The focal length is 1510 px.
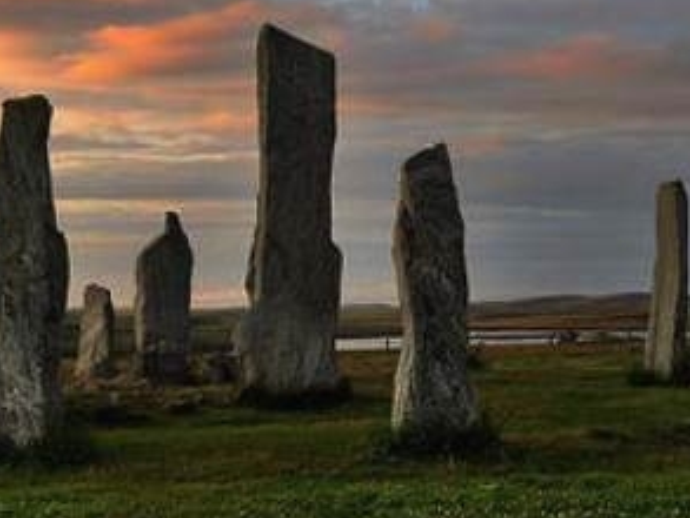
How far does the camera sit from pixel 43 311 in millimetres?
24619

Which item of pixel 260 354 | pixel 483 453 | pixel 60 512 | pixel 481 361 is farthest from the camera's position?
pixel 481 361

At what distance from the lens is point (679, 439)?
26.5 meters

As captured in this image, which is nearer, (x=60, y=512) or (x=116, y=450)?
(x=60, y=512)

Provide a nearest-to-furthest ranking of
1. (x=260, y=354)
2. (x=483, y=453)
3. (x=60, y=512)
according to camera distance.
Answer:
(x=60, y=512) → (x=483, y=453) → (x=260, y=354)

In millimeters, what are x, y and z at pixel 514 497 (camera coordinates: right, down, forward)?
(2158, 3047, 19304)

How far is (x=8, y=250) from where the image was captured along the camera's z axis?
2498cm

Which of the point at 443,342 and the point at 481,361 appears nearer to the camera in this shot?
the point at 443,342

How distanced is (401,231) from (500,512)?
8209mm

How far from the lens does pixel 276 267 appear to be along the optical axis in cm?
3375

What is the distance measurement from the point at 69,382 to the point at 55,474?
14804 millimetres

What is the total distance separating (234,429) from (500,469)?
23.9 ft

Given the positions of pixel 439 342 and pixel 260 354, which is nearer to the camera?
pixel 439 342

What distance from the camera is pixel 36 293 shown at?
24.6 meters

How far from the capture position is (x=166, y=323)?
39.5m

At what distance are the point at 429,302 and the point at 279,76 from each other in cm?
1068

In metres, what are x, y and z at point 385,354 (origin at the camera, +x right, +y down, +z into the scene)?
(1.52, 3.64, 57.58)

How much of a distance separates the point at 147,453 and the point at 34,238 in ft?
13.4

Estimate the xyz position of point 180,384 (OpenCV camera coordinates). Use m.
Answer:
(-4.20, 3.21, 38.22)

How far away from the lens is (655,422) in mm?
28644

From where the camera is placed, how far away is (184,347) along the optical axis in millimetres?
39567

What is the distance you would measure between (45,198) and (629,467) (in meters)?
10.5

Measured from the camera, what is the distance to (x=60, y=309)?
976 inches
